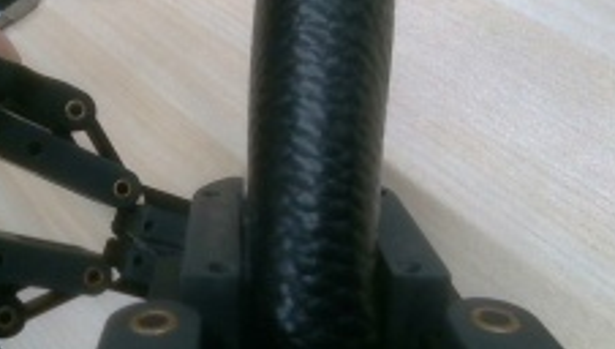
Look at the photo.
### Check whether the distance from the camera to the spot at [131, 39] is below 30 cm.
yes

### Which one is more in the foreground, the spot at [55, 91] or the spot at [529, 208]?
the spot at [55, 91]

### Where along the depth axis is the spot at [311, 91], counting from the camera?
8.1 cm

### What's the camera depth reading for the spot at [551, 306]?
15.8 cm

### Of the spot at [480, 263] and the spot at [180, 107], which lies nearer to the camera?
the spot at [480, 263]

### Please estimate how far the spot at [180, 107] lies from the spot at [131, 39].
3.7 cm

